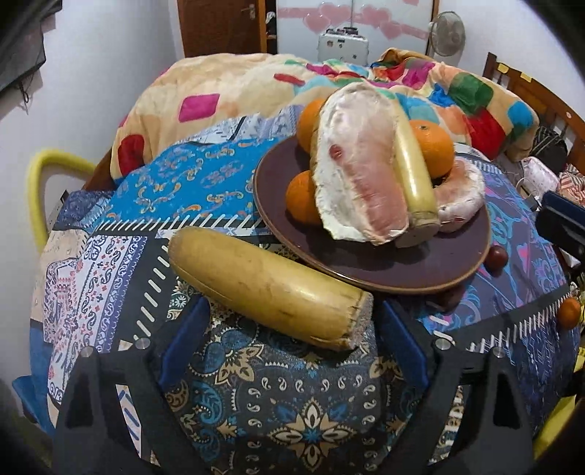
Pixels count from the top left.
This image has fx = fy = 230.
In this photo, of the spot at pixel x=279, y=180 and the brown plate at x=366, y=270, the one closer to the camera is the brown plate at x=366, y=270.
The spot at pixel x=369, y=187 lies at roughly 0.107 meters from the camera.
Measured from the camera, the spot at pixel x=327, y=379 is 0.094 meters away.
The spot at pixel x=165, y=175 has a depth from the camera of 0.199 meters.
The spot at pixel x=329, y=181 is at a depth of 0.107 meters.
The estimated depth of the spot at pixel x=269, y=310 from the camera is 0.092 meters.
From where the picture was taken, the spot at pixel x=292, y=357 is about 0.103 meters away.
